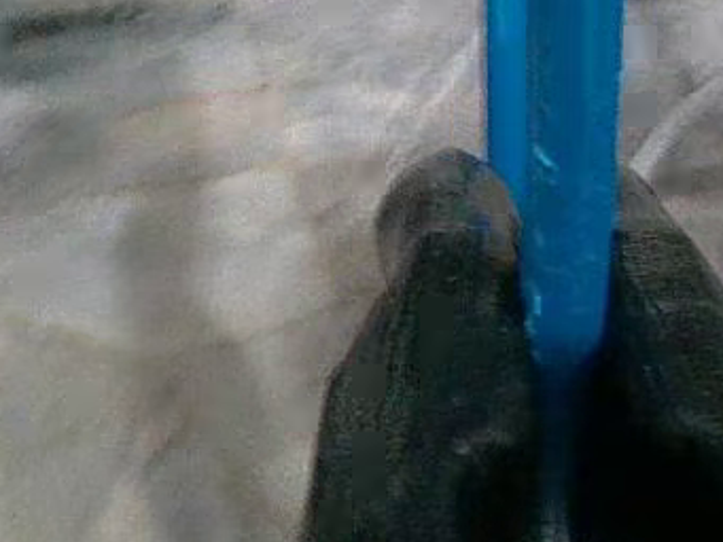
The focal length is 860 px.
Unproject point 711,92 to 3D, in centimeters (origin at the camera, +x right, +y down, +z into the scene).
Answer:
(31.6, -16.1, 73.9)

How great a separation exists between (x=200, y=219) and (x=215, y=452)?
0.230m

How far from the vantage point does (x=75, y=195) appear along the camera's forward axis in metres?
0.775

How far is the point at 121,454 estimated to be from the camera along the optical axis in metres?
0.842

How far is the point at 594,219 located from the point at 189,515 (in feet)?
2.857

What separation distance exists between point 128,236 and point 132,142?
0.084m

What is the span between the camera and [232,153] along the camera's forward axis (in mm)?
811

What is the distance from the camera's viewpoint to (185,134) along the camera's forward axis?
0.793m

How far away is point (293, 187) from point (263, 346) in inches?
6.23

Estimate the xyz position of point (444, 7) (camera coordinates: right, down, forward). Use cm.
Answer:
(8.3, -26.7, 84.7)

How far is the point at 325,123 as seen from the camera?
83.3cm

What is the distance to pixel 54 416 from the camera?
81.4 cm

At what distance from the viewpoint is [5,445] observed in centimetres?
80.5

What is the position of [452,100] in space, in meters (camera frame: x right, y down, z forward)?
(0.094, -0.176, 0.871)

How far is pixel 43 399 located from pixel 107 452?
77 millimetres

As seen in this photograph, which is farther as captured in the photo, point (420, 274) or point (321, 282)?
point (321, 282)

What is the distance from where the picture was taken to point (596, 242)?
6.1 cm

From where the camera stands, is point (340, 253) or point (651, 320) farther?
point (340, 253)

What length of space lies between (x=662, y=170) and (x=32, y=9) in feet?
2.227

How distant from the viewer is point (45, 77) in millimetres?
744
